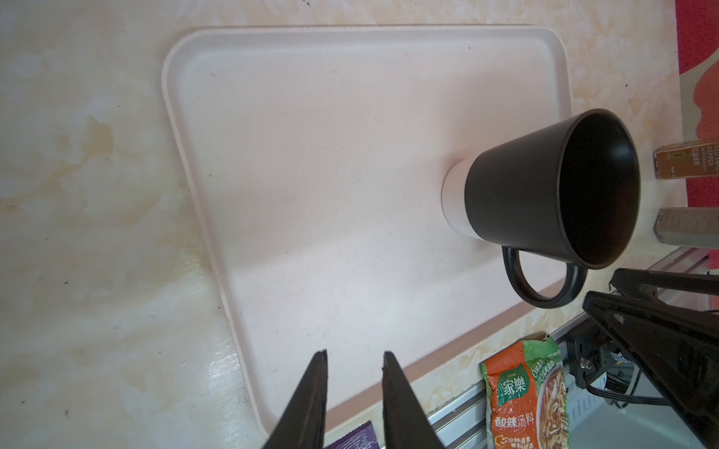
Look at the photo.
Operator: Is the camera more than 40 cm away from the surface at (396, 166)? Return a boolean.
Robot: False
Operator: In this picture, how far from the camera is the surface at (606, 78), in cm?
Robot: 32.2 cm.
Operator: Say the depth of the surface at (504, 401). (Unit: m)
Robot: 0.252 m.
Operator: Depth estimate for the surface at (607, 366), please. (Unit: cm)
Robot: 31.8 cm.
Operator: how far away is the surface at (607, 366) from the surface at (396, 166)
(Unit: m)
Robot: 0.373 m.
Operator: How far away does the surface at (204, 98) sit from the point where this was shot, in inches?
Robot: 6.4 in.
